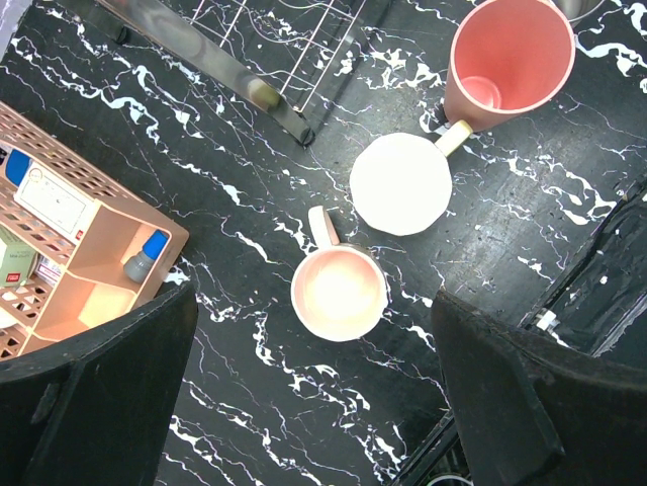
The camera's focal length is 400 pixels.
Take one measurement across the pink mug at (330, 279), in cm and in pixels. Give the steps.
True size ~ 8.6 cm
Edges: (297, 314), (361, 248)
Size in pixels = sqrt((361 - 297)**2 + (314 - 248)**2) = 92 px
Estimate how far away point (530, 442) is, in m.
0.077
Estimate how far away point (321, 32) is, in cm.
43.7
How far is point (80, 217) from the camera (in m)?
0.453
